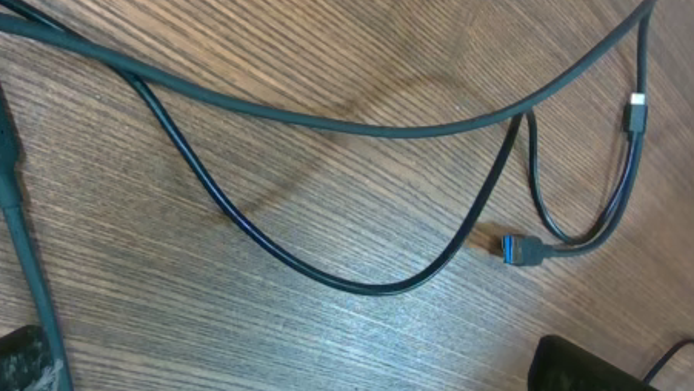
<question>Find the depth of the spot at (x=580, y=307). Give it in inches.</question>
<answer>11.4 in</answer>
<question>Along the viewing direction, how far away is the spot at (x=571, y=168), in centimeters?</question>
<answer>27.1 cm</answer>
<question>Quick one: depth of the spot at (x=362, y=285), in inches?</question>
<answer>7.7 in</answer>
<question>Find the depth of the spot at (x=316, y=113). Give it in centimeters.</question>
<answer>17.7 cm</answer>
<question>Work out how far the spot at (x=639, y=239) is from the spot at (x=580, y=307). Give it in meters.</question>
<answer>0.065 m</answer>
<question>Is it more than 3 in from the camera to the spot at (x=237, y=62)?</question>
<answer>yes</answer>
